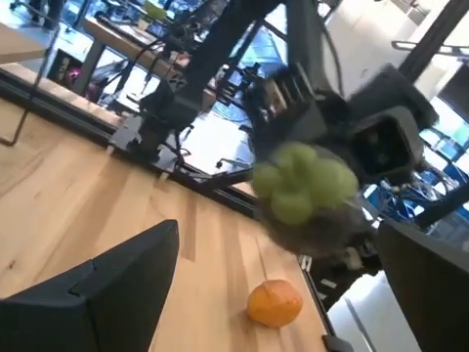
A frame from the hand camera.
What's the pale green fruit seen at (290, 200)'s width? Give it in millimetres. 24
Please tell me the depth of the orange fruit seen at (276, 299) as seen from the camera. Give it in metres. 0.407
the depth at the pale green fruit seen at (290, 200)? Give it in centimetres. 17.8
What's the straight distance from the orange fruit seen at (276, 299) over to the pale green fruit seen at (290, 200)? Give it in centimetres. 27.1
